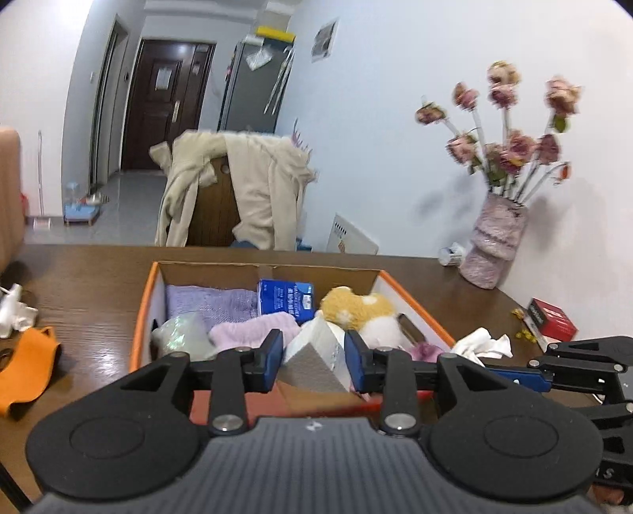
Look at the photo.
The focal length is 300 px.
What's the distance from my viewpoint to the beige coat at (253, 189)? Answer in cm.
100.0

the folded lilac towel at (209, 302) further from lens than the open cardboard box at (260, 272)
no

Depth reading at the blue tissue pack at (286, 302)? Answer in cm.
37.3

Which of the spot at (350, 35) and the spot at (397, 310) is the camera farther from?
spot at (350, 35)

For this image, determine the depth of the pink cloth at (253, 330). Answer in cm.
29.7

